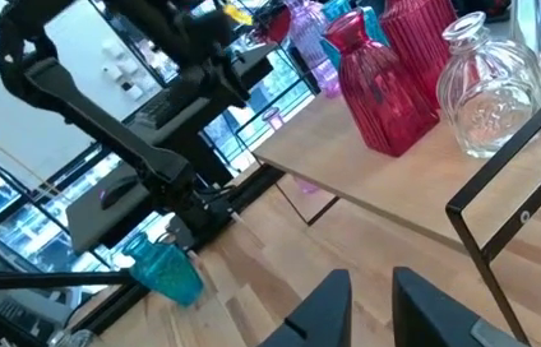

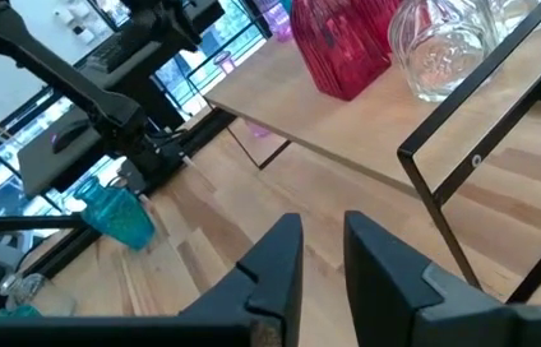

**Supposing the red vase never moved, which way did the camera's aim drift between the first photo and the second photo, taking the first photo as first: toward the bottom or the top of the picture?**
the bottom

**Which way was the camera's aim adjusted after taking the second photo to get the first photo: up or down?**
up

